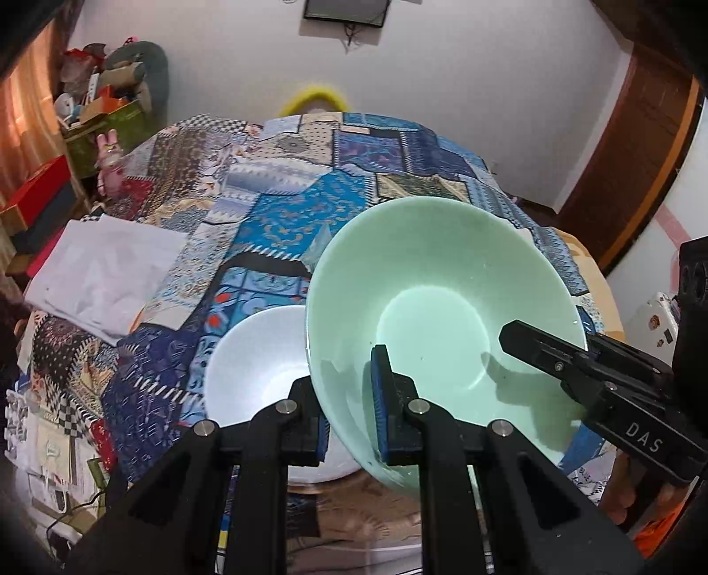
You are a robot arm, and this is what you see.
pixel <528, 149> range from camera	148.9 cm.
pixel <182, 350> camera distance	22.4 cm.
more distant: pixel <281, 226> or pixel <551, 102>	Pixel <551, 102>.
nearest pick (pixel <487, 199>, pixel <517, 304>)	Pixel <517, 304>.
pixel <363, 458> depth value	7.5 cm.
